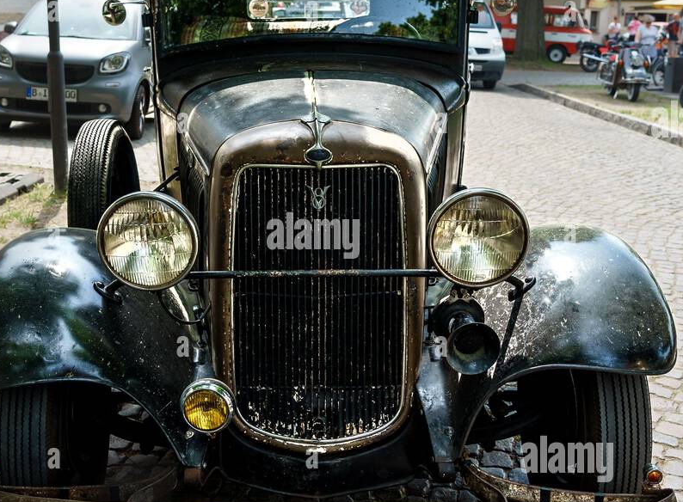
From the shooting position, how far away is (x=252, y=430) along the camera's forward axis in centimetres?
302

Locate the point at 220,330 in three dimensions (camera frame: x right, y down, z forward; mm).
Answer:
(-384, 252, 3010)

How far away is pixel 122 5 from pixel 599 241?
2497 mm

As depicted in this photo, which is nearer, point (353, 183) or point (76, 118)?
point (353, 183)

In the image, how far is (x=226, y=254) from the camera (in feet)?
9.72

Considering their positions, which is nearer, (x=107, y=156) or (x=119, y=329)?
(x=119, y=329)

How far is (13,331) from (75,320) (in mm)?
197

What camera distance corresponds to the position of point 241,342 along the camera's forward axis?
3.02 metres

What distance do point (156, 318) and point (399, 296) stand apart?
2.81 ft

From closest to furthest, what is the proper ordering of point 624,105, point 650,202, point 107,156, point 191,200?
point 191,200 → point 107,156 → point 650,202 → point 624,105

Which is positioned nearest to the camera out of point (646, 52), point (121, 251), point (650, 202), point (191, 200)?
point (121, 251)

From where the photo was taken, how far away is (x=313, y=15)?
163 inches

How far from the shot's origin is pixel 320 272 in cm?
293

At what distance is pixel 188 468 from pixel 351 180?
1013 mm

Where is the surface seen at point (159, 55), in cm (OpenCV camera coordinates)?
(-83, -89, 433)

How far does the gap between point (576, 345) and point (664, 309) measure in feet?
1.23

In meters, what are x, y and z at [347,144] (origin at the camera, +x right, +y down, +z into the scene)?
(0.02, -0.32, 2.92)

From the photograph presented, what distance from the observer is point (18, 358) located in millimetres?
2984

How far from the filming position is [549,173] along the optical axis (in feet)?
34.4

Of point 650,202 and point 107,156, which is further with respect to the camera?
point 650,202

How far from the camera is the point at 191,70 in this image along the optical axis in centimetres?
421

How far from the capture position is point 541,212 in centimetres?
825

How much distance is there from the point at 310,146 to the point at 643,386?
1.38 metres
